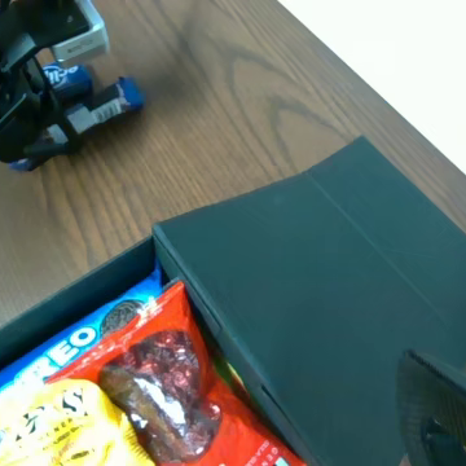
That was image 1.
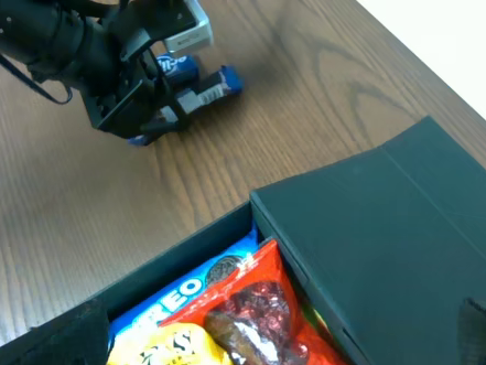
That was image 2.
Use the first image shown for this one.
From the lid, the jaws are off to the left as seen in the photo.
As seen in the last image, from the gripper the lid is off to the right.
